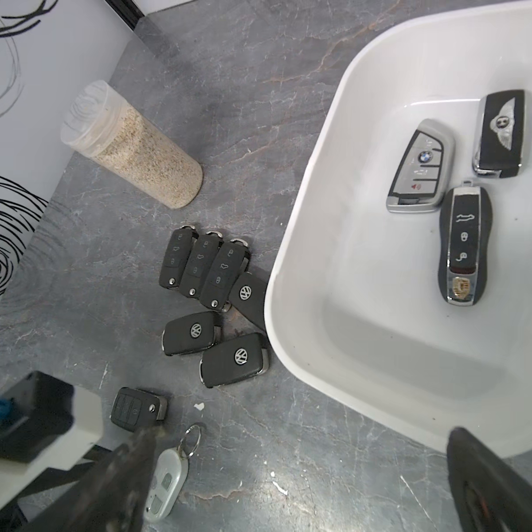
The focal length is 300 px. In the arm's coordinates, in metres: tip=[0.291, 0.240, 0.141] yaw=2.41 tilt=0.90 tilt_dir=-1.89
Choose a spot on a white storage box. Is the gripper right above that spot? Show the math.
White storage box: at (393, 369)
Spot straight below the gripper: (363, 413)
Gap right in the image: about 0.005 m
Gap up in the image: about 0.022 m
Image right, in the arm's axes = (cos(yaw), sin(yaw)) = (cos(2.41), sin(2.41)) = (-0.744, 0.668)
Image up, in the arm's axes = (-sin(yaw), cos(yaw)) = (-0.668, -0.744)
Move = gap right * image right + gap up * image up = 0.005 * (-0.744, 0.668) + 0.022 * (-0.668, -0.744) = (-0.018, -0.013) m
New position = tip + move = (0.291, 0.240) + (-0.018, -0.013) = (0.273, 0.227) m
Distance to move = sqrt((-0.018)^2 + (-0.013)^2) = 0.022 m
Lined up (within 0.02 m)? 0.022 >= 0.02, so no
